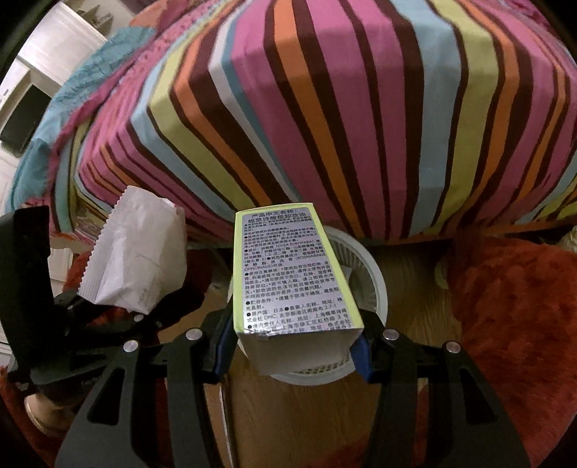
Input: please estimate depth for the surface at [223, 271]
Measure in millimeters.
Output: 584 mm or so.
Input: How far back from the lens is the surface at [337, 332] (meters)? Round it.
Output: The depth is 0.08 m.
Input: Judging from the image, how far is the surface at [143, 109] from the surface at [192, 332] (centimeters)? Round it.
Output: Best guess: 22 cm.
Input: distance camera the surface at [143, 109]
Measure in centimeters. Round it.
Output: Roughly 16 cm.
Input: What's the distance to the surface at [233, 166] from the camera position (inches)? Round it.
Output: That's 9 in.
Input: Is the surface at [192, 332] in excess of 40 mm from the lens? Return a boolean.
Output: true
